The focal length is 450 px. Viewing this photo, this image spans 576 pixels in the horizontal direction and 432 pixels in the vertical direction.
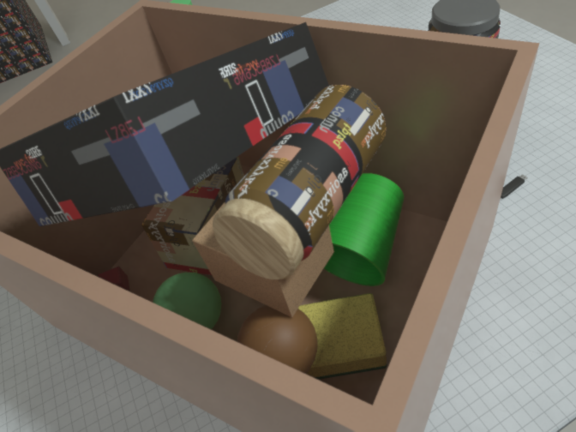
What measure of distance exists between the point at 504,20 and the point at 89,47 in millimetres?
643

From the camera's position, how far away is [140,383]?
455mm

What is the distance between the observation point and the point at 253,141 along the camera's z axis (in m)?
0.308

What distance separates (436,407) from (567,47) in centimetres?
57.9

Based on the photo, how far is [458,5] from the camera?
20.32 inches

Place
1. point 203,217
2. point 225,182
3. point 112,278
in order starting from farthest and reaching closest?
point 112,278, point 225,182, point 203,217

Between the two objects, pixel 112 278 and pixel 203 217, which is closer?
pixel 203 217

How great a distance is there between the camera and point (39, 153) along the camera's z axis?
0.294m

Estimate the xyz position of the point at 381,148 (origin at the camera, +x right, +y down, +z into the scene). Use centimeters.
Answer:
(9.7, -7.0, 46.9)

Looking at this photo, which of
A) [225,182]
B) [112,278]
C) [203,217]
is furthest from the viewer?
[112,278]

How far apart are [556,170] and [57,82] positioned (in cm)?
54.3

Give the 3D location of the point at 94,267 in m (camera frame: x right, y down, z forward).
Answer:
(-0.221, 0.058, 0.531)

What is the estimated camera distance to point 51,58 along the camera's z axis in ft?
7.932

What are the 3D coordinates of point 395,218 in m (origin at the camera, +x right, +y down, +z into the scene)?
(0.104, 0.002, 0.434)

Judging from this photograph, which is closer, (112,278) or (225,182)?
(225,182)

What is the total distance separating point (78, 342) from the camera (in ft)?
1.639

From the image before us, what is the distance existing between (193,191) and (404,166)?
0.220 meters

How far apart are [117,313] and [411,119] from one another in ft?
1.001

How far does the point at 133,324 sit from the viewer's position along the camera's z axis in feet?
0.817

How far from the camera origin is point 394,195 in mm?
439

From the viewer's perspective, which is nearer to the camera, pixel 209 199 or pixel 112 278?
pixel 209 199

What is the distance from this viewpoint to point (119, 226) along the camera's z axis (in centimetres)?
54.6

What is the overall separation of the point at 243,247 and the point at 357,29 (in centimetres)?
21.8
